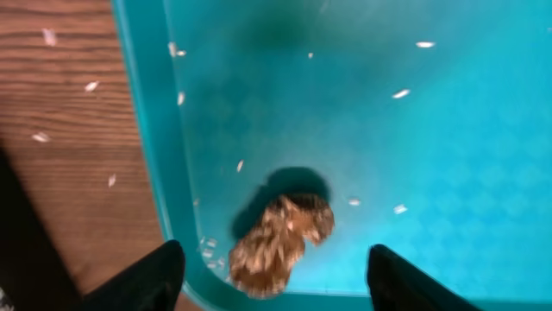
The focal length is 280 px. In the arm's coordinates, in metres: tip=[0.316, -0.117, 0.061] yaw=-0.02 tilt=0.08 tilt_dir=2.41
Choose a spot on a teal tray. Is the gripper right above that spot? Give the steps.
Teal tray: at (442, 150)
Going straight down, the gripper lands at: (282, 171)
Error right in the picture ≈ 0.081 m
Error up in the picture ≈ 0.017 m
Picture right, in the arm's axes = (cos(yaw), sin(yaw)) = (cos(-0.02), sin(-0.02)) = (1.000, -0.020)
Picture up, in the arm's axes = (-sin(yaw), cos(yaw)) = (0.020, 1.000)
Move = error right · picture right + error up · picture up = 0.081 · (1.000, -0.020) + 0.017 · (0.020, 1.000) = (0.081, 0.015) m
New position = tip + move = (0.316, -0.117) + (0.081, 0.015) = (0.397, -0.102) m
Length of the move = √(0.081² + 0.015²) = 0.082 m
Lined up (within 0.02 m)? 0.082 ≥ 0.02, so no
